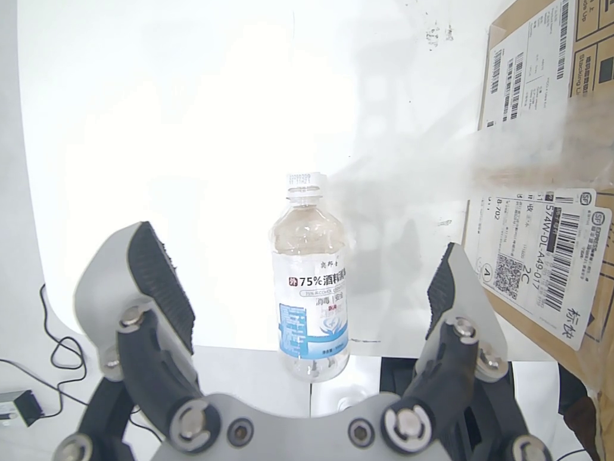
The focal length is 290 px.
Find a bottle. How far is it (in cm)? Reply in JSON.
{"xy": [307, 238], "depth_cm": 21.4}
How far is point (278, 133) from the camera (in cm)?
26.6
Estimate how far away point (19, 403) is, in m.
1.031
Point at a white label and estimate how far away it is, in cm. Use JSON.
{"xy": [310, 284], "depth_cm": 21.5}
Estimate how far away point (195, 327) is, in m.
0.313
